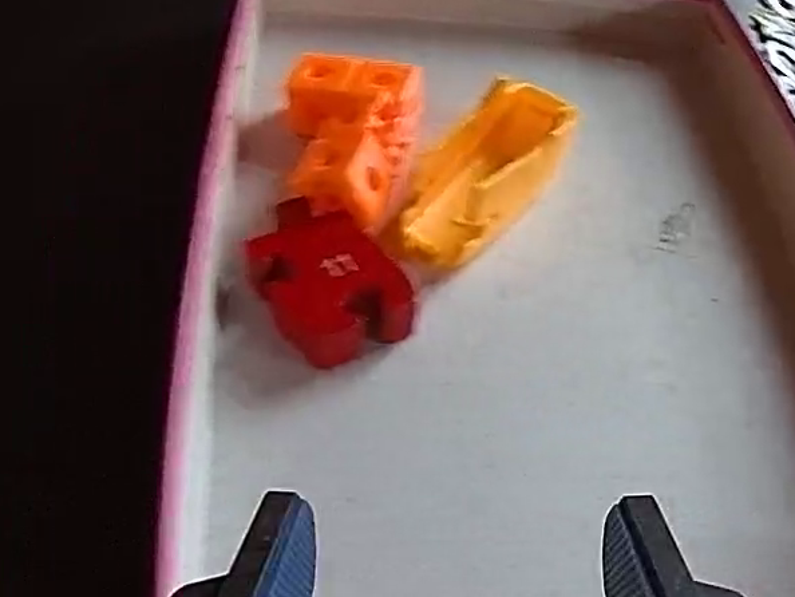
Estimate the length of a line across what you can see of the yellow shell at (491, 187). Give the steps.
Real size ~ 3.2 cm
Edges: (440, 138), (520, 215)
Size in pixels = sqrt((520 - 440)**2 + (215 - 138)**2) = 111 px
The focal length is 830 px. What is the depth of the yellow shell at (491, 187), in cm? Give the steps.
Distance = focal length * real size / size in pixels = 830 * 3.2 / 111 = 23.9 cm
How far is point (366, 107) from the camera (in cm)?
23.4
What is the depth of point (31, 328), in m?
0.206
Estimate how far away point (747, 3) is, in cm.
37.7
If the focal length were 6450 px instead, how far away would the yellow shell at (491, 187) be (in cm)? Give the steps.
Distance = focal length * real size / size in pixels = 6450 * 3.2 / 111 = 185.9 cm
